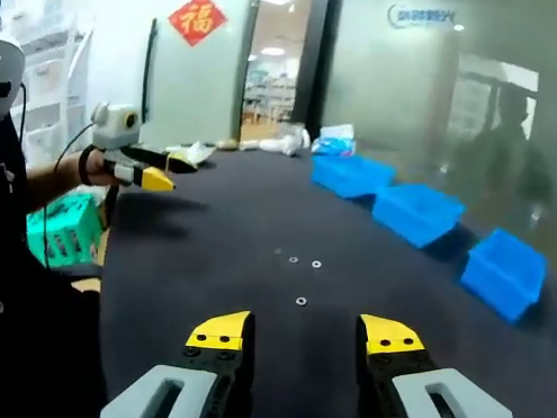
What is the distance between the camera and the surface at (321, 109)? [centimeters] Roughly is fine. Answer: 91 centimeters
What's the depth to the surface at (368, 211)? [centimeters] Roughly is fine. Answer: 42 centimeters
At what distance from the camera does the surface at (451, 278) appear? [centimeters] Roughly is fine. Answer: 25 centimeters
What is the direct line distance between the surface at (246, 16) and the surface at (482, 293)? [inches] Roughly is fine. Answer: 78 inches
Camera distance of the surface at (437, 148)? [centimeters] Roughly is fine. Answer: 51 centimeters
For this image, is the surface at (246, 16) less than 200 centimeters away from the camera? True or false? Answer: true
